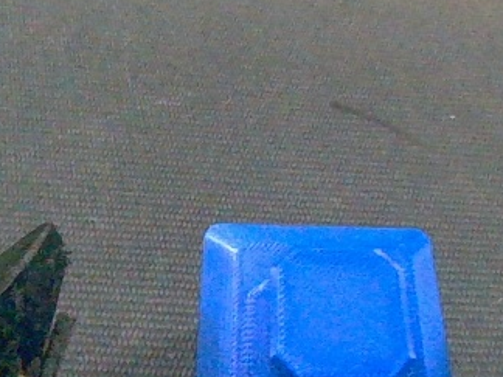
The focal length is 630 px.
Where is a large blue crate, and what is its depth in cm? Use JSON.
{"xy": [325, 371], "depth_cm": 8.9}
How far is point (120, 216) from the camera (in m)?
0.200
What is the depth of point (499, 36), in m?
0.272
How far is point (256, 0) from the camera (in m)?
0.271
